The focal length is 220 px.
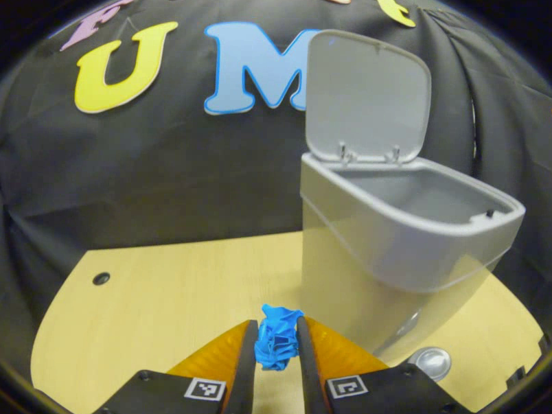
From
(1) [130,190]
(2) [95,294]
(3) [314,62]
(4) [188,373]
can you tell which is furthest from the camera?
(1) [130,190]

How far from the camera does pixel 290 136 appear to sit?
1.918 feet

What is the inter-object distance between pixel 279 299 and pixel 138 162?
54.2cm

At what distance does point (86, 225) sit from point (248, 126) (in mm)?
638

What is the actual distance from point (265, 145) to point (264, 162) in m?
0.06

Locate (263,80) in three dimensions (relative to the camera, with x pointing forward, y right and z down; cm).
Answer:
(49.2, -3.2, -38.1)

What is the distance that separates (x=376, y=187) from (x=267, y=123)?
0.37m

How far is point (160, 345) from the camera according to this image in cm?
30.1

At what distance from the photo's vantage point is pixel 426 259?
115mm

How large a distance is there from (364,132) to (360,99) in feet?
0.18

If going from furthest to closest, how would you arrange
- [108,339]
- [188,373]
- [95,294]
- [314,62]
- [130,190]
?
[130,190] → [95,294] → [108,339] → [314,62] → [188,373]

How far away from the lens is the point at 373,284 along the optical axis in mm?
157

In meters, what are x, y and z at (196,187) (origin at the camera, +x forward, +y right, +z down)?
(0.588, -0.222, -0.066)

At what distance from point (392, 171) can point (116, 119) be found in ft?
2.18

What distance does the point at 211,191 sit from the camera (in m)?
0.60

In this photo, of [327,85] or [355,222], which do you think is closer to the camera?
[355,222]

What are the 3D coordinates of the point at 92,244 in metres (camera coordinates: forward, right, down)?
(0.567, -0.651, 0.129)

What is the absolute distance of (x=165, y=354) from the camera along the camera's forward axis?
0.924 ft

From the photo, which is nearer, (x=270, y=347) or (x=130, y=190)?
(x=270, y=347)

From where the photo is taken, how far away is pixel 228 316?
1.272 feet

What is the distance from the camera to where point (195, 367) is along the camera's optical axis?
0.07 m

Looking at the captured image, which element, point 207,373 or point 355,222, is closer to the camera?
point 207,373

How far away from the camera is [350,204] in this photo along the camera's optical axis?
16.7 cm
